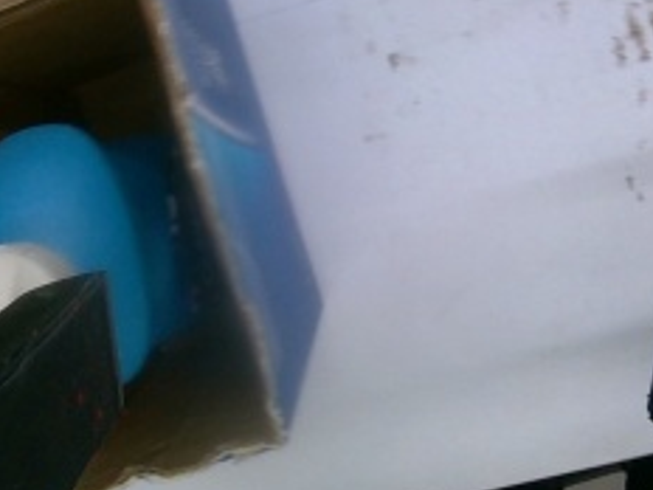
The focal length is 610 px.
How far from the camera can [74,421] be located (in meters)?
0.084

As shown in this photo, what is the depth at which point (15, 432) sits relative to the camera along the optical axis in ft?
0.227

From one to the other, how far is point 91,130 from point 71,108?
0.063 feet

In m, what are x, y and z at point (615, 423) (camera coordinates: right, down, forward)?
(0.182, 0.113, 0.383)

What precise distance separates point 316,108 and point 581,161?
151 mm

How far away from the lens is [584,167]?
34.4cm

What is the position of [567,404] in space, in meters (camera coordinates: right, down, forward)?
(0.151, 0.100, 0.381)

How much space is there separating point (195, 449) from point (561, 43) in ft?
0.910

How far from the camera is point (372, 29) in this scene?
0.335 metres

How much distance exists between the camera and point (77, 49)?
0.256 m

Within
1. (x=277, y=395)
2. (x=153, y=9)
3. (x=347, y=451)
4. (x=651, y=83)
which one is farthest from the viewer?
(x=347, y=451)

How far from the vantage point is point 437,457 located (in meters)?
0.390

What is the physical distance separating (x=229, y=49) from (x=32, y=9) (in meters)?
0.110

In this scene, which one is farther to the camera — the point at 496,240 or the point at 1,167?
the point at 496,240

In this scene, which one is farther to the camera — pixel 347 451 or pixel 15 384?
pixel 347 451

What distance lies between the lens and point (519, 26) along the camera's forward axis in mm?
331

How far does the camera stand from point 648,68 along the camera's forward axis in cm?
33.2
